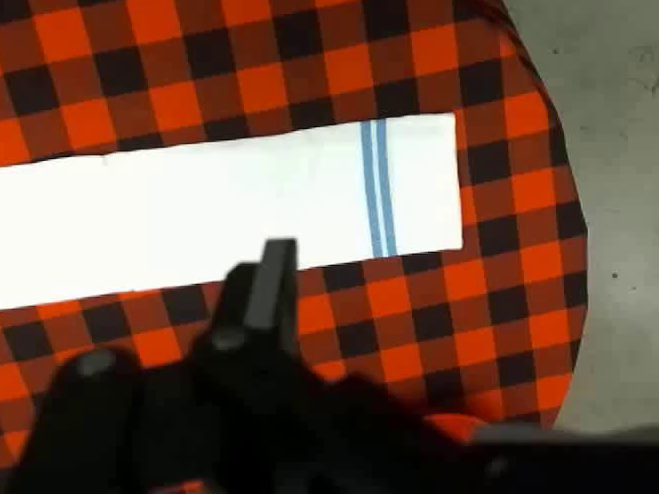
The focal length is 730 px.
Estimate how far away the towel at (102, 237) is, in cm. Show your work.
Actual span ~ 13.8 cm
Endpoints: (91, 156), (110, 292)
Apparent span = sqrt((110 - 91)**2 + (292 - 156)**2) = 137 px
Depth = focal length * actual span / apparent span = 730 * 13.8 / 137 = 73.5 cm
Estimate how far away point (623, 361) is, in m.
1.67
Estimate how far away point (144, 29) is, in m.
0.64
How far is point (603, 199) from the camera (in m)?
1.53
